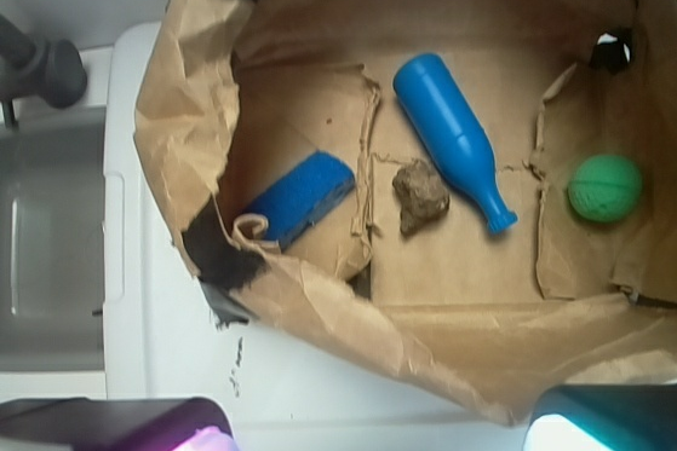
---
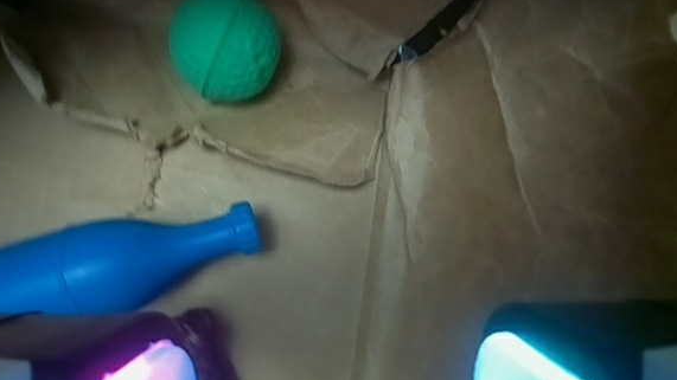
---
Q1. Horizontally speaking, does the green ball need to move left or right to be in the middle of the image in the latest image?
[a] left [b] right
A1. [b] right

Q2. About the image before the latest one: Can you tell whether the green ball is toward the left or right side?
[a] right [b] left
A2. [a] right

